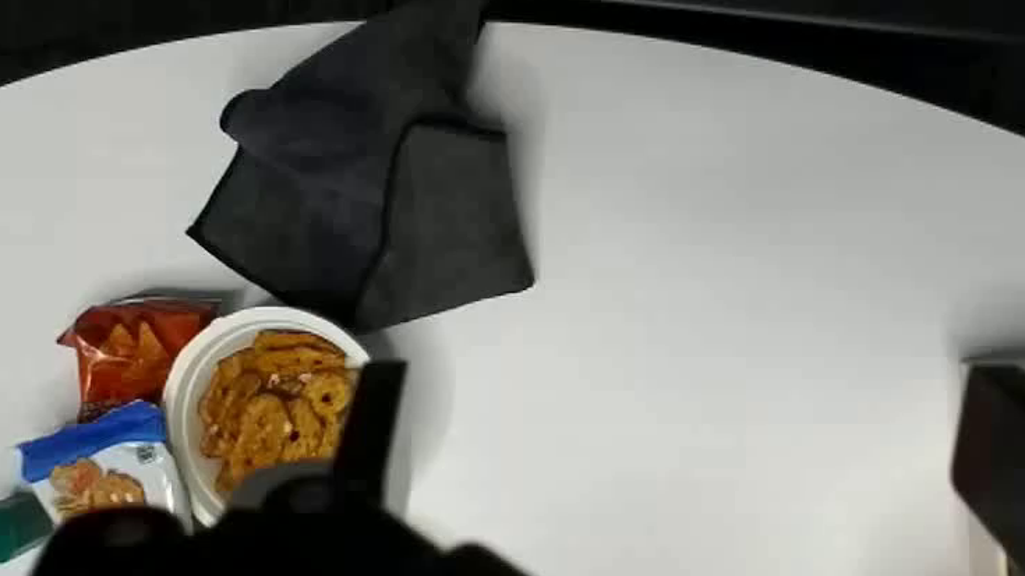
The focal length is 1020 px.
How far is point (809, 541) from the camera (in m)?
0.620
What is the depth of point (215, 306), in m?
0.682
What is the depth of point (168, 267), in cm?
69.7
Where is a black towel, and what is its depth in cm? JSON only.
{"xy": [357, 214], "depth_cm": 63.4}
